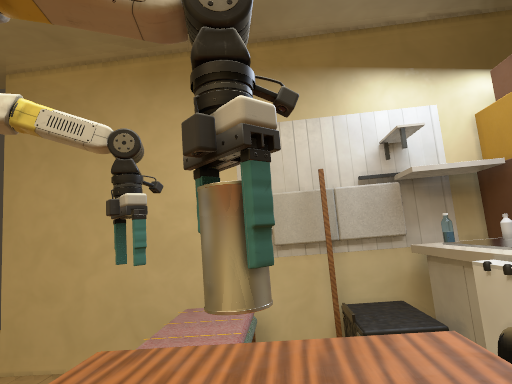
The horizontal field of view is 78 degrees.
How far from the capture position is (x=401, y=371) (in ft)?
2.004

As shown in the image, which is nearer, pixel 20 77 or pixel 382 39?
pixel 382 39

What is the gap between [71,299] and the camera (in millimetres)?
2840

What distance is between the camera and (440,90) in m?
2.790

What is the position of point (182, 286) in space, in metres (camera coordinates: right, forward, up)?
(-0.642, 2.770, -0.825)

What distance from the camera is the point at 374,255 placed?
2665 mm

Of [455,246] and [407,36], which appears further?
[407,36]

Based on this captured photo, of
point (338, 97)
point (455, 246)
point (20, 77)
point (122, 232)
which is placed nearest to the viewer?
point (122, 232)

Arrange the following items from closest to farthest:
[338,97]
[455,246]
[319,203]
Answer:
[455,246]
[319,203]
[338,97]

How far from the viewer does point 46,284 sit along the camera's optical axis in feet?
9.437

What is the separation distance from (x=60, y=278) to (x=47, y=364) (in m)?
0.739

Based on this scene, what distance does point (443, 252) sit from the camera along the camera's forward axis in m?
1.989

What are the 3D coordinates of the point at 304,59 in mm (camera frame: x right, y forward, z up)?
(448, 2932, 1225)

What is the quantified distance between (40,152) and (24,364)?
6.293ft

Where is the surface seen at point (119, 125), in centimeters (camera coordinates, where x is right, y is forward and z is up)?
(-129.4, 300.8, 63.0)

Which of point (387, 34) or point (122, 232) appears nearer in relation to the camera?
point (122, 232)

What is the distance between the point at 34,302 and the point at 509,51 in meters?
4.774

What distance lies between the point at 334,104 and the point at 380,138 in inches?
19.88

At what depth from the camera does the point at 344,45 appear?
9.568 ft

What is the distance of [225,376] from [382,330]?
1.545m

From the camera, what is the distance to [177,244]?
2.819m

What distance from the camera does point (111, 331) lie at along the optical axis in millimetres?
2774

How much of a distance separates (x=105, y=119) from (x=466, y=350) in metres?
3.184
